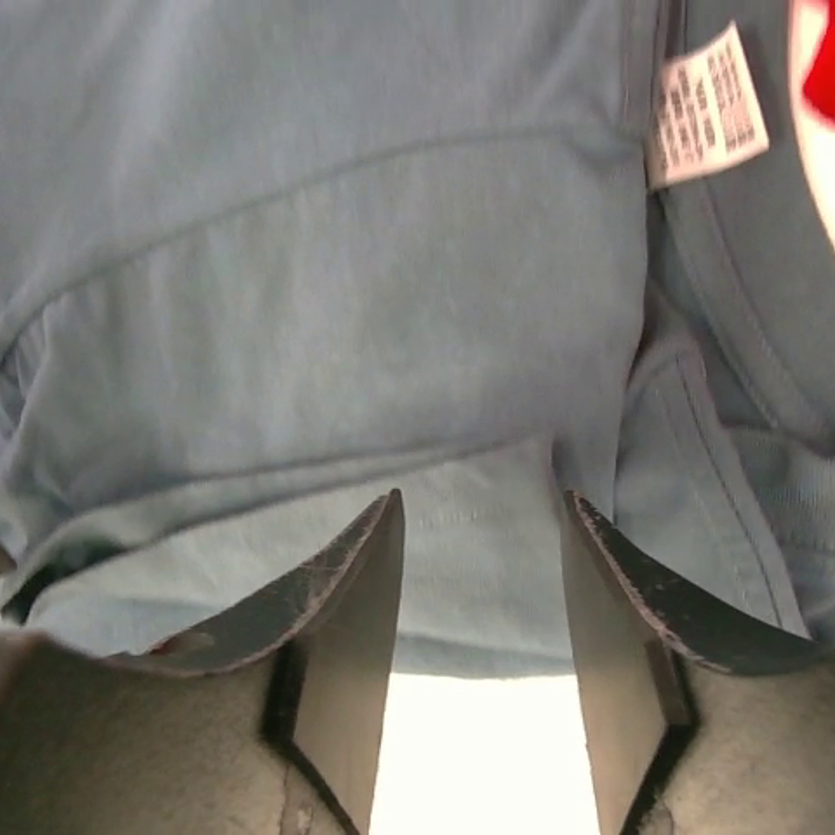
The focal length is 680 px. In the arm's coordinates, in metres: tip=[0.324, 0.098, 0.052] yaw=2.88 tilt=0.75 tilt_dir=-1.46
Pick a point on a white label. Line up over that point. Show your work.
White label: at (707, 105)
Spot straight below the gripper: (513, 483)
Gap right in the image: about 0.042 m
Gap up in the image: about 0.091 m
Image right, in the arm's axes = (cos(yaw), sin(yaw)) = (cos(2.88), sin(2.88)) = (-0.966, 0.259)
Image up, in the arm's axes = (-sin(yaw), cos(yaw)) = (-0.259, -0.966)
Move = gap right * image right + gap up * image up = 0.042 * (-0.966, 0.259) + 0.091 * (-0.259, -0.966) = (-0.064, -0.077) m
New position = tip + move = (0.324, 0.098) + (-0.064, -0.077) = (0.260, 0.021) m
Length of the move = sqrt((-0.064)^2 + (-0.077)^2) = 0.100 m
Lined up to begin with (within 0.02 m)? 0.100 >= 0.02, so no
